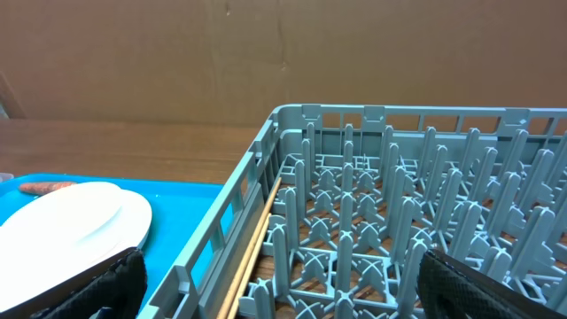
the tray at (x=180, y=200) less than 600 mm from the end effector fingertips Answer: Yep
How far are you from the wooden stick at (x=254, y=245)? Measure from the fingertips. Roughly is fine. Answer: About 224 mm
Along the gripper's pointing direction, how far is the fingertip plane from the dish rack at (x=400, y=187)? Roughly is fine. Answer: About 189 mm
Relative to my gripper, is the dish rack on the left or the right? Answer: Right
